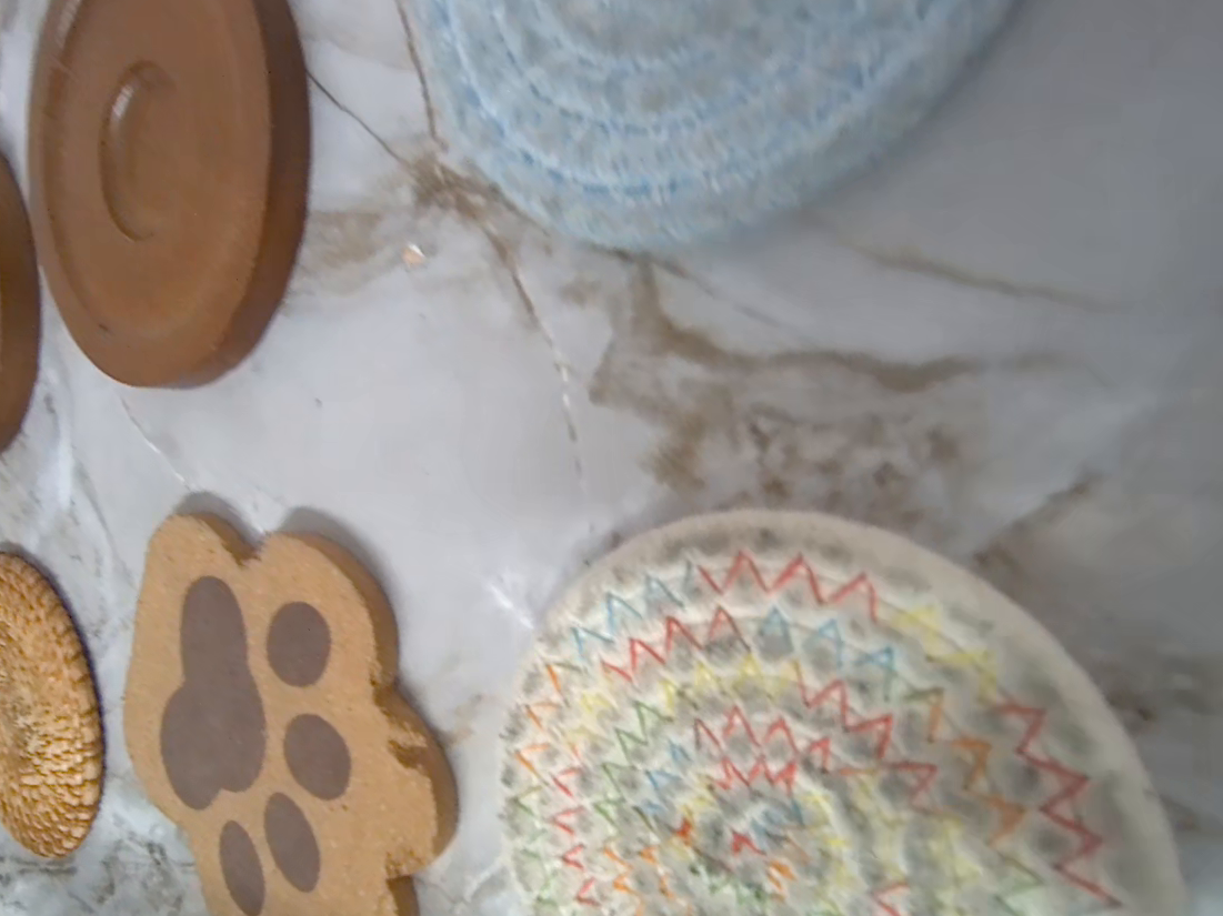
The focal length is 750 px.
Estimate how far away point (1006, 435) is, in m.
0.10
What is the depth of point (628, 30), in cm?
12.0
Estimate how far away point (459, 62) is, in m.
0.14
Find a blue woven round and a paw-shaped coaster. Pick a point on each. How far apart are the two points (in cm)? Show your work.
Blue woven round: at (689, 49), depth ~ 11.5 cm
Paw-shaped coaster: at (289, 757), depth ~ 19.0 cm
Difference across the image ~ 14.8 cm
Depth difference = 19.0 - 11.5 = 7.5 cm
Distance = sqrt(difference across the image**2 + depth difference**2) = sqrt(14.8**2 + 7.5**2) = 16.6 cm
